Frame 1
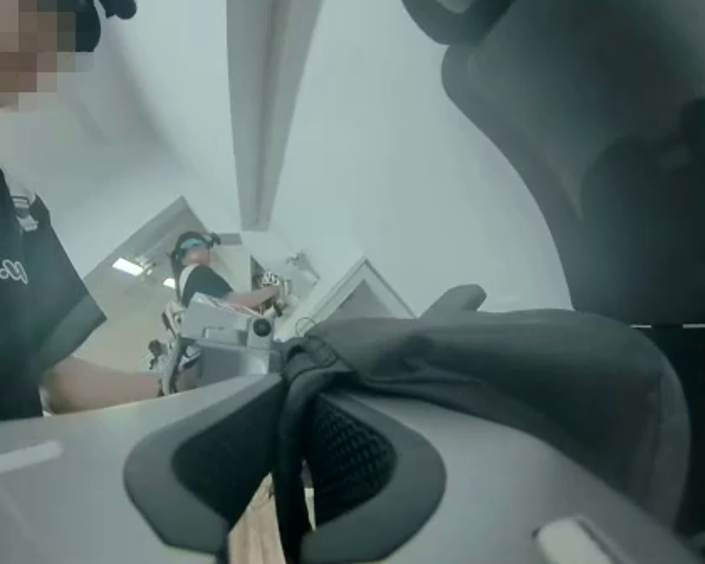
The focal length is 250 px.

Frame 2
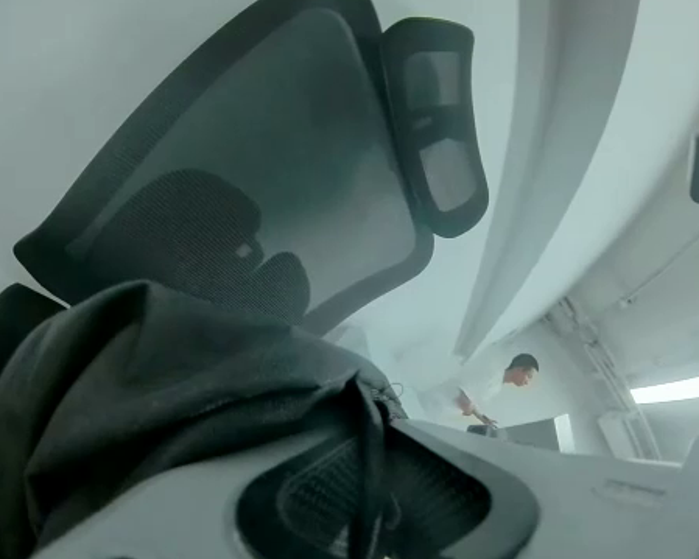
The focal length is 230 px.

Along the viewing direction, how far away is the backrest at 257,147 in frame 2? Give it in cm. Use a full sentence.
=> The scene depth at the backrest at 257,147 in frame 2 is 27.4 centimetres.
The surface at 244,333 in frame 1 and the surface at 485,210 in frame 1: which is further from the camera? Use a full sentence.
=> Between the surface at 244,333 in frame 1 and the surface at 485,210 in frame 1, the one lying at greater depth is the surface at 485,210 in frame 1.
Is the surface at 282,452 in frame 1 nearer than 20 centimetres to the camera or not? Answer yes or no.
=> Yes
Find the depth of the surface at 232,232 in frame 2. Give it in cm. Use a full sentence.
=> In camera coordinates, the surface at 232,232 in frame 2 has a depth of 29.9 centimetres.
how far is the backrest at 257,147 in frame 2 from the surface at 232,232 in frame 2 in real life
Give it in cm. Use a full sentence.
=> The direct distance between the surface at 232,232 in frame 2 and the backrest at 257,147 in frame 2 works out to 11.3 centimetres.
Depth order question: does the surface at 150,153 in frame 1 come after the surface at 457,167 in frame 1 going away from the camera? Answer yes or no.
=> Yes
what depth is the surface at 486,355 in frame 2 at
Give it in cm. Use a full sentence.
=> Relative to the camera, the surface at 486,355 in frame 2 sits at a depth of 339.5 centimetres.
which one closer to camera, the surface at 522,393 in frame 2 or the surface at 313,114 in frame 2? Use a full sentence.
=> Comparing how far the surface at 522,393 in frame 2 and the surface at 313,114 in frame 2 are from the camera, the nearer is the surface at 313,114 in frame 2.
